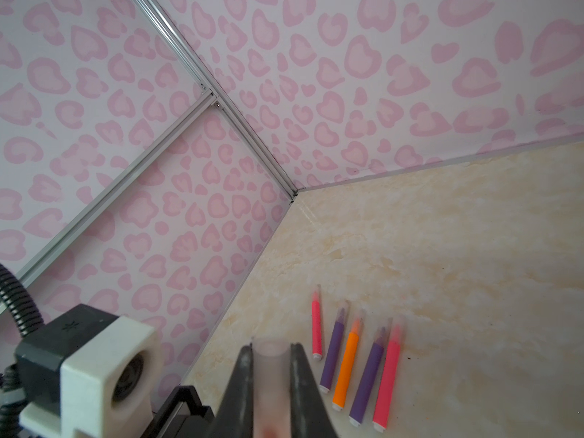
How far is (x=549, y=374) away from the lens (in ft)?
0.859

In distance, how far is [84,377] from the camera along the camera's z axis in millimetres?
82

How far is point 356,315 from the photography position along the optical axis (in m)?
0.414

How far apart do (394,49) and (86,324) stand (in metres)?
0.551

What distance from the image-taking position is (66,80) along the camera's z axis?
502 mm

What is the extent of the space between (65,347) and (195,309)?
65.0cm

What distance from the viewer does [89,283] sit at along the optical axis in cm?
52.2

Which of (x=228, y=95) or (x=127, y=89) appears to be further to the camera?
(x=228, y=95)

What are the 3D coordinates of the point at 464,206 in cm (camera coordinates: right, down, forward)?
(28.2, -1.9, 43.6)

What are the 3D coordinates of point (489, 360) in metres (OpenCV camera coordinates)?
(0.216, 0.146, 0.293)

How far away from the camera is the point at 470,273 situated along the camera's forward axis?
364 mm

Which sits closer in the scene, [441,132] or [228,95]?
[441,132]

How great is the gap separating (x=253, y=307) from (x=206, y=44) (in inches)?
25.51

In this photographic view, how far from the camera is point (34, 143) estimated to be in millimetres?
466

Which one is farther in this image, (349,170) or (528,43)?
(349,170)

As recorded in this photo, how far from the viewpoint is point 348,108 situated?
0.576 metres

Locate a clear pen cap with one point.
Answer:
[271,364]

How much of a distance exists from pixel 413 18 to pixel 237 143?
0.526 m

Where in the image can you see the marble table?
[489, 246]
